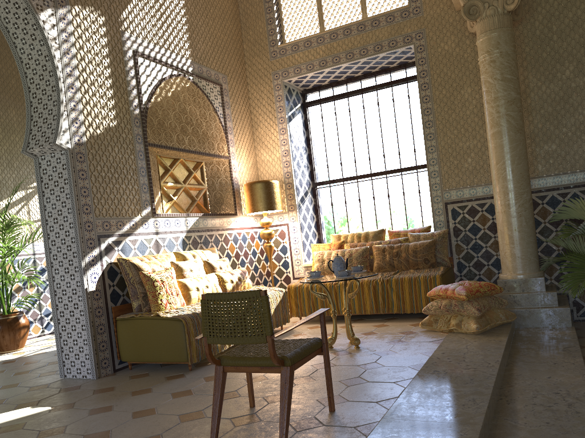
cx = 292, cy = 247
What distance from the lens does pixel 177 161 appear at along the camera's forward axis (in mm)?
9149

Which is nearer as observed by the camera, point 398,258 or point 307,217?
point 398,258

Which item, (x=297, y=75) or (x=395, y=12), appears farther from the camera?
(x=297, y=75)

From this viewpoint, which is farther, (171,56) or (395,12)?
(395,12)

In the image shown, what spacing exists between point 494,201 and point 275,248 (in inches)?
184

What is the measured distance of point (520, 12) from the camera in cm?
841

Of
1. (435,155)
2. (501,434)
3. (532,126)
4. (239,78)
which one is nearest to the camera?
(501,434)

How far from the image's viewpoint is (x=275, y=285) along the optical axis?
11188mm

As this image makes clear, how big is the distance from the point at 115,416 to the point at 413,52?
8472 mm

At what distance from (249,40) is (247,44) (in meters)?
0.12

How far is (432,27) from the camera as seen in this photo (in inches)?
368

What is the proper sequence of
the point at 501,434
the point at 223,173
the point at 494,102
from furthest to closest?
the point at 223,173
the point at 494,102
the point at 501,434

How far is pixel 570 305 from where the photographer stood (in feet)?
28.3

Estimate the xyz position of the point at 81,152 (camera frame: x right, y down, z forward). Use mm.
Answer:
(-2888, -1297, 6919)

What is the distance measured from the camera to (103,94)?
7.38 meters

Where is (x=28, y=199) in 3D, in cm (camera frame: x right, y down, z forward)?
(-614, -110, 1176)

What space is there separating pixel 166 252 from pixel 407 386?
477 cm

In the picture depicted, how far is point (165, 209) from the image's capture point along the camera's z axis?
8.75 m

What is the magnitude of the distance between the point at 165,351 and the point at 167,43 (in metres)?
5.39

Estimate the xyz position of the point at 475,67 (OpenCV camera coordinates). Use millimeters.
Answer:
(3272, -3225, 9067)

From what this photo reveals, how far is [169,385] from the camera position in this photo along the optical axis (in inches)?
238

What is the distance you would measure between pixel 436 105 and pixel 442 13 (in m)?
1.65

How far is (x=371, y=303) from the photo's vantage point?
8787mm
